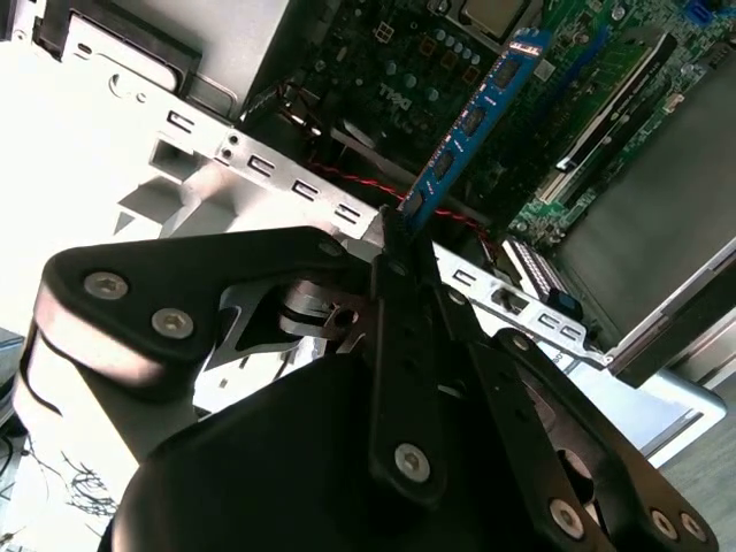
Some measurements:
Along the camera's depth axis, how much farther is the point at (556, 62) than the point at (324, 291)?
0.205 meters
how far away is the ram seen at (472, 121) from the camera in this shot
0.148 meters
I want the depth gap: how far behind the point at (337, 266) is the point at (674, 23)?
0.189 meters
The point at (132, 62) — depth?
0.183 meters
